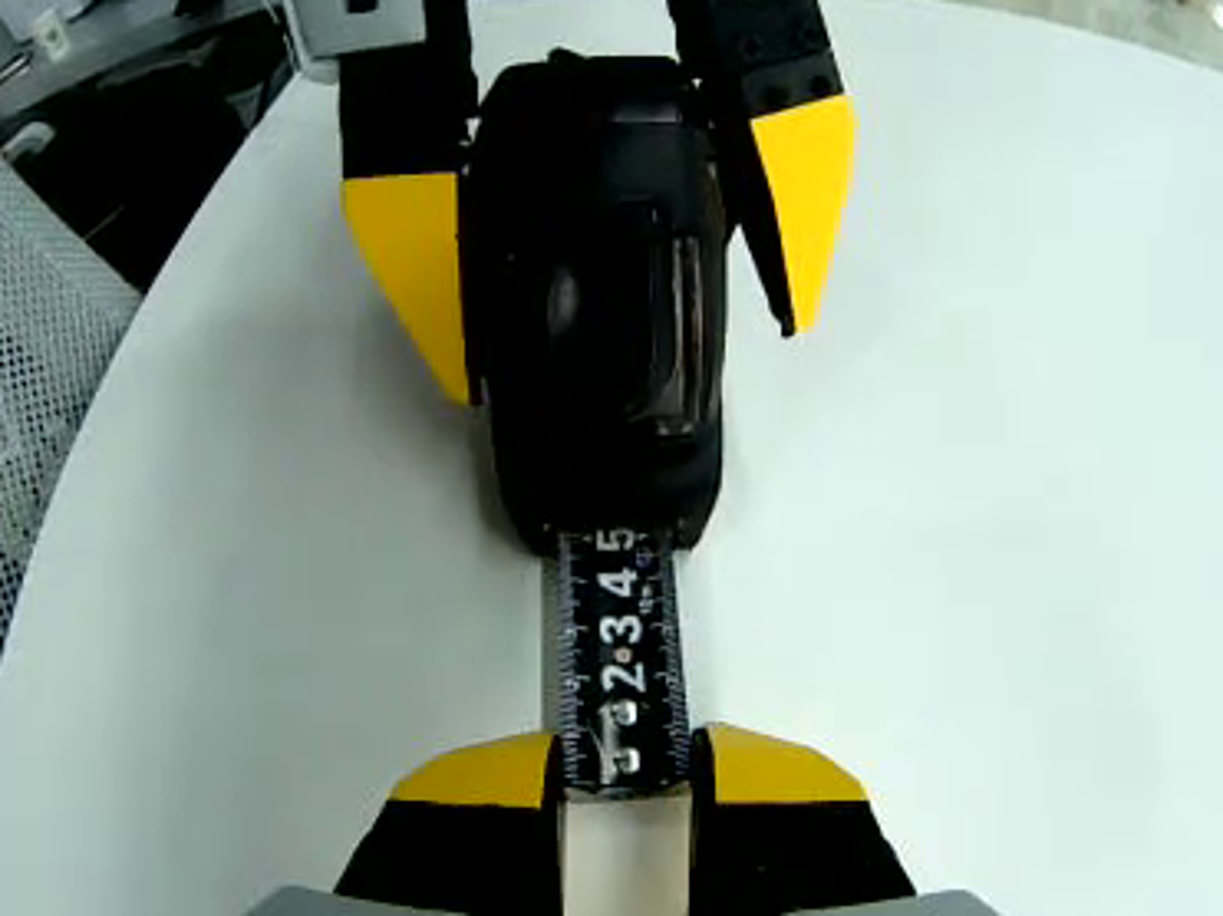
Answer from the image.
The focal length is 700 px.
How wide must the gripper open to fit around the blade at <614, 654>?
~2 cm.
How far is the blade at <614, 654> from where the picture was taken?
~12 cm.
